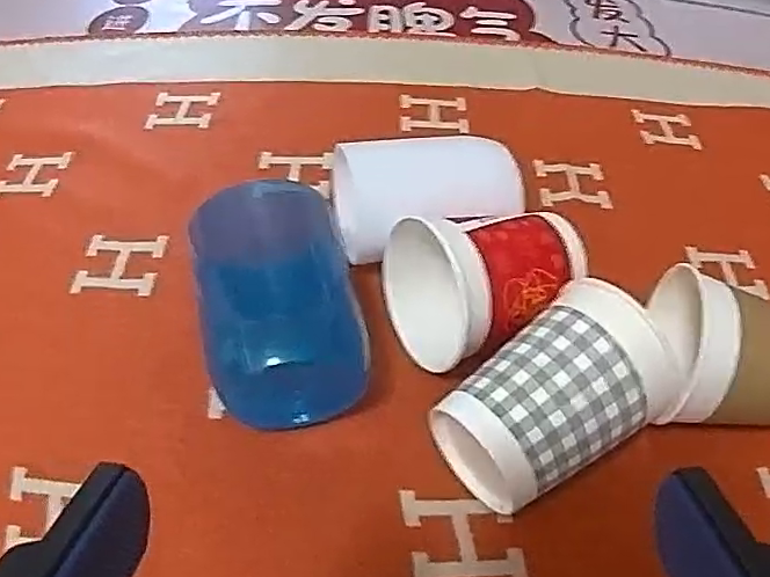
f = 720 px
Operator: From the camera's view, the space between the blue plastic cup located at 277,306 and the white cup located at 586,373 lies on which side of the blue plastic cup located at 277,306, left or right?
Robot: Right
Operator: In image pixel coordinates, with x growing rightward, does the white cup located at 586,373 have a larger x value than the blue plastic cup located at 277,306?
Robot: Yes
